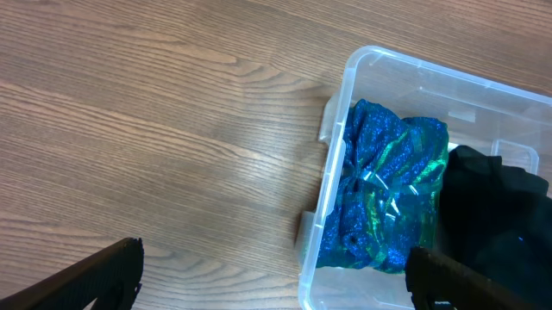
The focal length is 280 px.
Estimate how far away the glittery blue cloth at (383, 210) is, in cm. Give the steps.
Physical span ≈ 19.1 cm
Edges: (372, 266), (403, 118)
Apparent span = sqrt((403 - 372)^2 + (266 - 118)^2) = 151 px
Depth = focal length * physical span / apparent span = 280 * 19.1 / 151 = 35.4 cm
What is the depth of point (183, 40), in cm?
39.6
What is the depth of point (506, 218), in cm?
29.7
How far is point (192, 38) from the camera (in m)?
0.398
